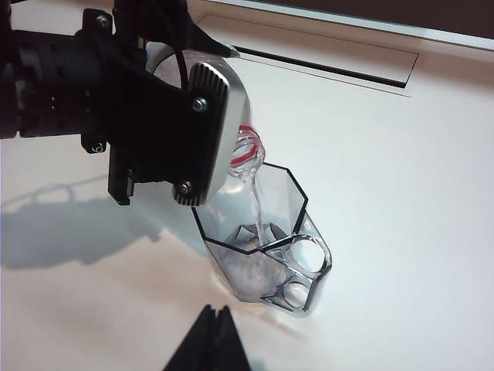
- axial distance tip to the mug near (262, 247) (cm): 10.3
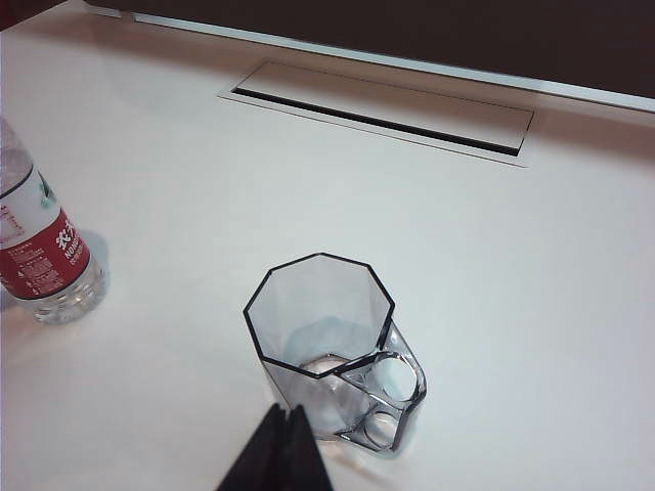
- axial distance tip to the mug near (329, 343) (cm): 18.3
